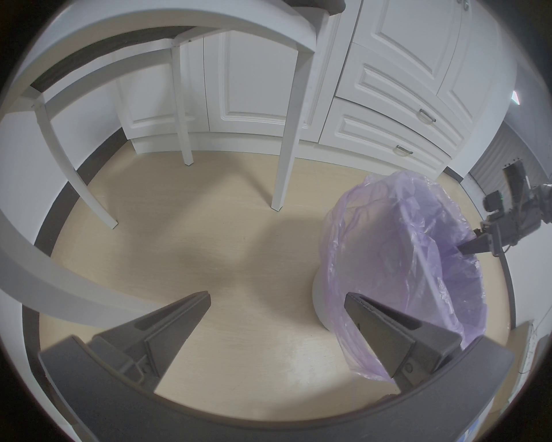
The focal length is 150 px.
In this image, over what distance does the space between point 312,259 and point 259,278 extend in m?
0.131

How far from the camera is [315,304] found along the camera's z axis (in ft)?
0.913

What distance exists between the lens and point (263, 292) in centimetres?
28.5

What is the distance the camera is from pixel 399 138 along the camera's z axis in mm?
454

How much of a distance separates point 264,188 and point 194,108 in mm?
369

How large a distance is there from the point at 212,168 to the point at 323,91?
44.3 centimetres

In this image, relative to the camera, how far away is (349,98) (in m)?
0.364

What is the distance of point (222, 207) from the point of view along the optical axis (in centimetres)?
39.1

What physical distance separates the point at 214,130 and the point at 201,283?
495 mm

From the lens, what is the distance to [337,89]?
343mm

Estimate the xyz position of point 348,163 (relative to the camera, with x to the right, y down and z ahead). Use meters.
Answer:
(0.319, -0.254, 0.595)

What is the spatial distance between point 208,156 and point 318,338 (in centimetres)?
65.5

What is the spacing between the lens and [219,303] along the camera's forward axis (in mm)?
259

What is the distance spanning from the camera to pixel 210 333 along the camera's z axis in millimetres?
225

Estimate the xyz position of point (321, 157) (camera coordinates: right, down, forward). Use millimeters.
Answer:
(188, -265, 578)

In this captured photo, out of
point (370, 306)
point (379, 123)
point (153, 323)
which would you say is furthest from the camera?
point (379, 123)

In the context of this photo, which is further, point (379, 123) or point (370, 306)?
point (379, 123)

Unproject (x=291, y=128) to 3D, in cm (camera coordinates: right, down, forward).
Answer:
(2.6, -15.9, 23.0)

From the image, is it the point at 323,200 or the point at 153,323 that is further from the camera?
the point at 323,200

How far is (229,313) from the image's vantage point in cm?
25.2

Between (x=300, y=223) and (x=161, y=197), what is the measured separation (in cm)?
42.1

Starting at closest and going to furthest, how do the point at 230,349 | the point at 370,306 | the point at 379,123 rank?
the point at 370,306
the point at 230,349
the point at 379,123

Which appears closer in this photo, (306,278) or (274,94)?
(306,278)
